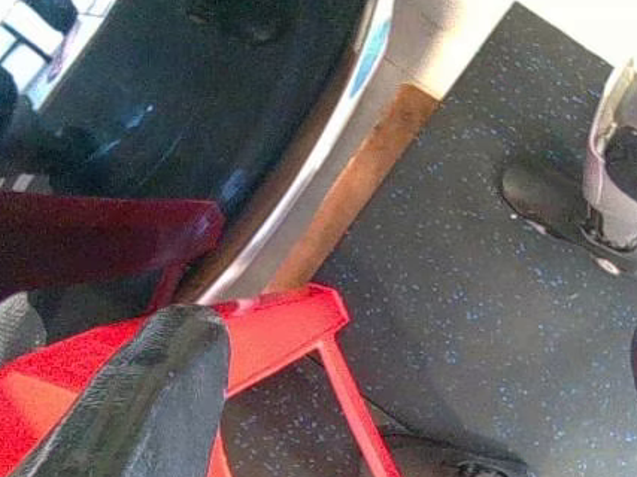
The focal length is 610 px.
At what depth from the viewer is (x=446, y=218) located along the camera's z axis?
0.703m

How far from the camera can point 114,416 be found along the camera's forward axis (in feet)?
0.223

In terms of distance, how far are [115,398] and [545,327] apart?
0.669 meters

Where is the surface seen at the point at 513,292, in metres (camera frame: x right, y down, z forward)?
(0.226, 0.063, 0.681)

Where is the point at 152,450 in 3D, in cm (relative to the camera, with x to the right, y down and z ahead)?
(-1.8, 2.3, 6.6)

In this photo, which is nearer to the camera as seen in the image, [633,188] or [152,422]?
[152,422]

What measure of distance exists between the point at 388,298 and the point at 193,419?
638 millimetres

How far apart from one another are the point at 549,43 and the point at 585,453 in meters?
0.475

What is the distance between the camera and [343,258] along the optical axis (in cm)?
72.2

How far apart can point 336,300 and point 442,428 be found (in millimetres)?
267

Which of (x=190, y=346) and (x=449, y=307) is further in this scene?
(x=449, y=307)

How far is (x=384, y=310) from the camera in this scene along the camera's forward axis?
0.707 meters

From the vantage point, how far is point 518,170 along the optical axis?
682mm

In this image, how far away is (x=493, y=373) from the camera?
67.6 centimetres

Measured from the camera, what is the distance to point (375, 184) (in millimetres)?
771

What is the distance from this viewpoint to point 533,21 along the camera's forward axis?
703 millimetres

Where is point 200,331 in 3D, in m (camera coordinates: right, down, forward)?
(-0.016, 0.013, 0.087)

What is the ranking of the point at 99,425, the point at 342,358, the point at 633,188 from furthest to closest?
the point at 342,358
the point at 633,188
the point at 99,425

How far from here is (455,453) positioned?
653mm

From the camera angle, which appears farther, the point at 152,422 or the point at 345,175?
the point at 345,175

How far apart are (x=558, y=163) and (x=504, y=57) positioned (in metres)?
0.139

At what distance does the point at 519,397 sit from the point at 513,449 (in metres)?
0.060

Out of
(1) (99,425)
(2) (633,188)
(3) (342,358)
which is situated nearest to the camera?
(1) (99,425)
